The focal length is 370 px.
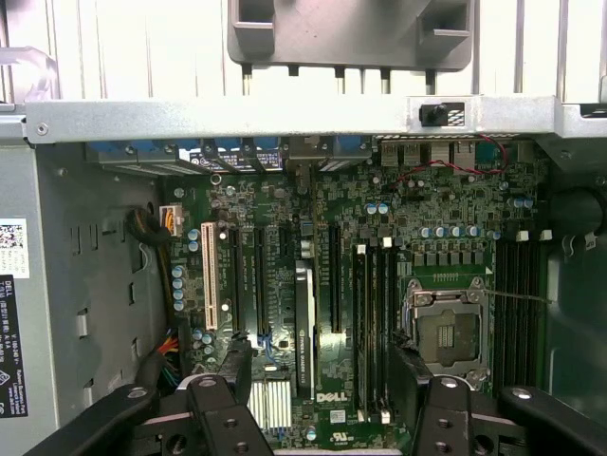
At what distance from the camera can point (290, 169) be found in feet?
0.967

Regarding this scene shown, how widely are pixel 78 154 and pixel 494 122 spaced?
0.198 m

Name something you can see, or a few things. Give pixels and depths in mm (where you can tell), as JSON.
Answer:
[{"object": "processor socket", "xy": [448, 329], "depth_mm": 321}, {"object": "motherboard", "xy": [380, 285], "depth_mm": 314}, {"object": "gpu", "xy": [304, 329]}]

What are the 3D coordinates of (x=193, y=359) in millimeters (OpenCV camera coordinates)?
(-92, 106, 311)

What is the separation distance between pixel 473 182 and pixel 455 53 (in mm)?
113

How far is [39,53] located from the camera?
0.186 meters

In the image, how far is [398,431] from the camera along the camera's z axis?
32.9cm

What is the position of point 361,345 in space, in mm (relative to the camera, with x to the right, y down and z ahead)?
(50, 96, 319)

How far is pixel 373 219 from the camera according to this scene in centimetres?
31.2

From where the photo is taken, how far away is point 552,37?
12.85 inches

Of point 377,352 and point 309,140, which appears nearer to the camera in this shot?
point 309,140

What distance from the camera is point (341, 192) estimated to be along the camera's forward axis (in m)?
0.308

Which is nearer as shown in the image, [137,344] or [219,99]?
[219,99]

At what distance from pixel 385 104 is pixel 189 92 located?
21.2 cm

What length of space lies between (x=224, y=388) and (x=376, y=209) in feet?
0.757

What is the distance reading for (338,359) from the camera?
32.0cm

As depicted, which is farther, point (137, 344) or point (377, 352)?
point (377, 352)

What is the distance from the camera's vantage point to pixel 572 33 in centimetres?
32.7
